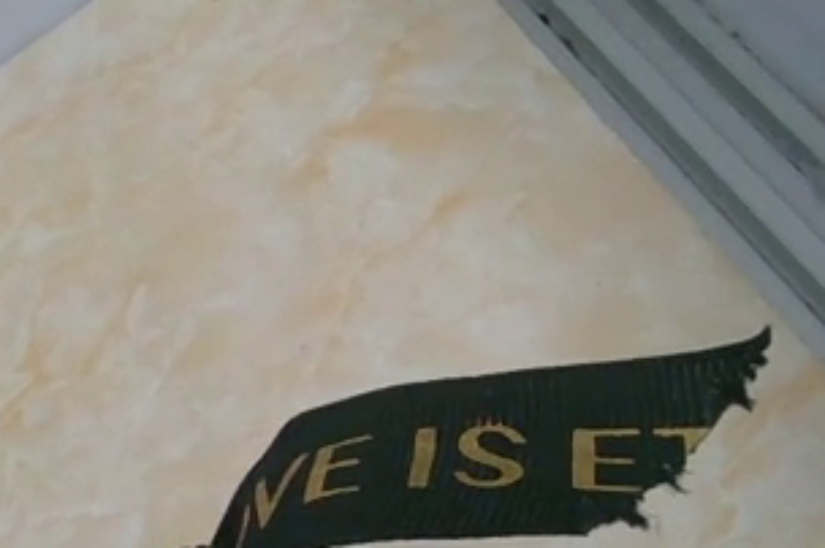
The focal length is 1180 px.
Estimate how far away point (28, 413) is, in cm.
44.9
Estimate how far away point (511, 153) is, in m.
0.409
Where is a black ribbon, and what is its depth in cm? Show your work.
Pixel: (522, 454)
Edge pixels: (480, 377), (507, 534)
Size in the image = √((507 - 480)² + (534 - 377)²) = 159 px
Real size ≈ 1.9 cm
Distance = focal length · real size / size in the image = 1180 · 1.9 / 159 = 14.1 cm
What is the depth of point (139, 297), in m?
0.450
